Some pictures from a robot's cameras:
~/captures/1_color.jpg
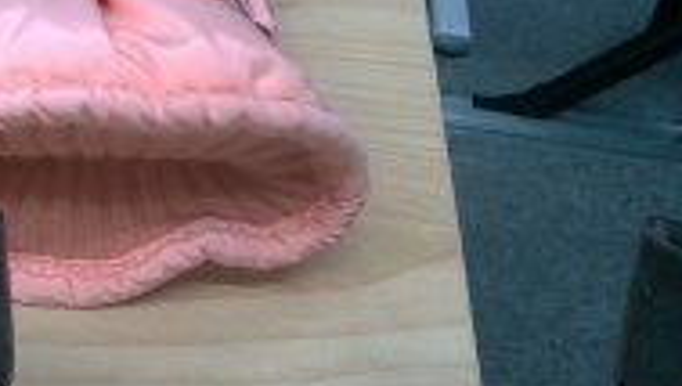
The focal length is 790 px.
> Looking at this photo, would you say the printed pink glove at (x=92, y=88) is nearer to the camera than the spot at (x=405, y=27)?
yes
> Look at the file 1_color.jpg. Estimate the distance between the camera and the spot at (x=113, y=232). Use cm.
14.6
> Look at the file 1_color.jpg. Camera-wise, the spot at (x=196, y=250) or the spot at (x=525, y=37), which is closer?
spot at (x=196, y=250)
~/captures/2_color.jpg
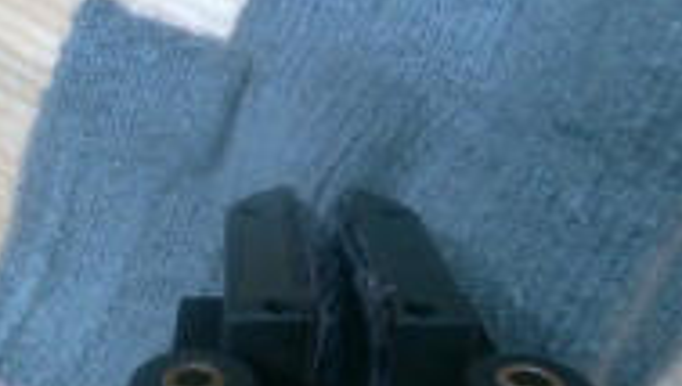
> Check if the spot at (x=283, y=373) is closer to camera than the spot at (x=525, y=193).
yes
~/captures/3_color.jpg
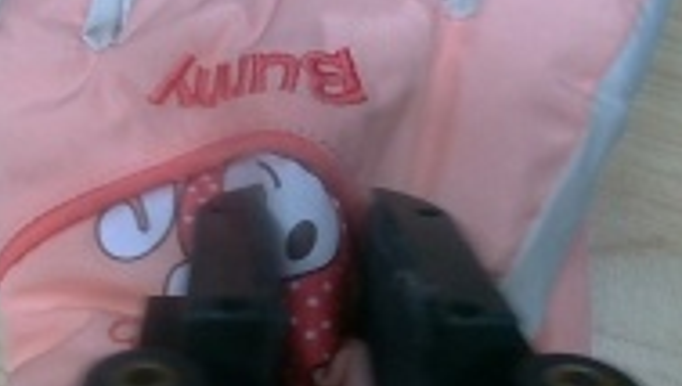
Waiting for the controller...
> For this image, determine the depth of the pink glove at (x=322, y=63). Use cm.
10.2
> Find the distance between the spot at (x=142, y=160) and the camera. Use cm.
9.6
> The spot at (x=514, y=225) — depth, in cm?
11.0
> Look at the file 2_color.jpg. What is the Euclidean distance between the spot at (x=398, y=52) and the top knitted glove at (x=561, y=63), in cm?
2.1
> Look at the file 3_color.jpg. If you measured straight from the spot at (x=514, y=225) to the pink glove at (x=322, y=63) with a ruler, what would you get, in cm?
3.4
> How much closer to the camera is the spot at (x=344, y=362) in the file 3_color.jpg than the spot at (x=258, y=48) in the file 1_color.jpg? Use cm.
4.3
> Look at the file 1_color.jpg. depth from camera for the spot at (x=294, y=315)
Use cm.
15.6
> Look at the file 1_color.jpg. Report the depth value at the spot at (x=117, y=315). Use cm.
14.8
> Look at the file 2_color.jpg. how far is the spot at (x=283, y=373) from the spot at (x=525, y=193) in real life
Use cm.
4.1
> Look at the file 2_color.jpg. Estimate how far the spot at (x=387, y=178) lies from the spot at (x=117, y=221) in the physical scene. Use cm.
3.8
